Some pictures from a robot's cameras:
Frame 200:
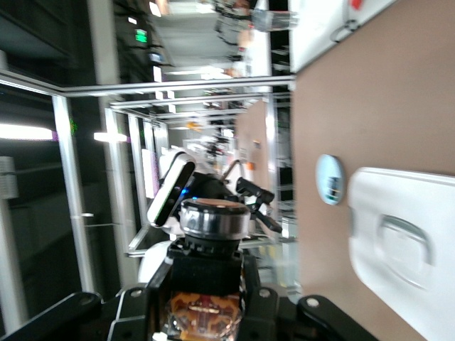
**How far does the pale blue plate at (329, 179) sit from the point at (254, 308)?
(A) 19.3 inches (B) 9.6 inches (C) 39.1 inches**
C

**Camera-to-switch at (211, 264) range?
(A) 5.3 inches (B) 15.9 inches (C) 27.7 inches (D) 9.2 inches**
A

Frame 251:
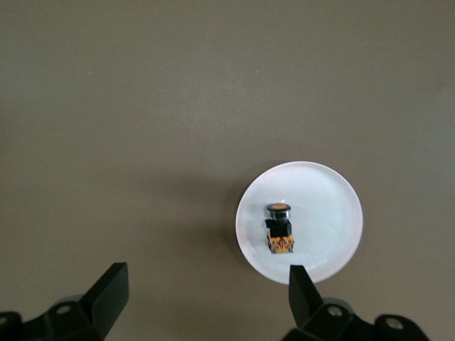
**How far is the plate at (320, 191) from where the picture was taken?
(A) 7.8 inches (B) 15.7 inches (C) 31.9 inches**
B

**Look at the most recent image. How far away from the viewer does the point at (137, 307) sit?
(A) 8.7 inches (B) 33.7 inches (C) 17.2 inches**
C

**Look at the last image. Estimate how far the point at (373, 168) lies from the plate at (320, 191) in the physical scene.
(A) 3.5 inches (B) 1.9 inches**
A

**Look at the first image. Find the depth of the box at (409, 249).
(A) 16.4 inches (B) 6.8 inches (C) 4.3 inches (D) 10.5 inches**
A

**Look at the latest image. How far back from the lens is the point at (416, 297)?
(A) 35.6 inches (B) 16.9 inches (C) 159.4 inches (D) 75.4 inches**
B

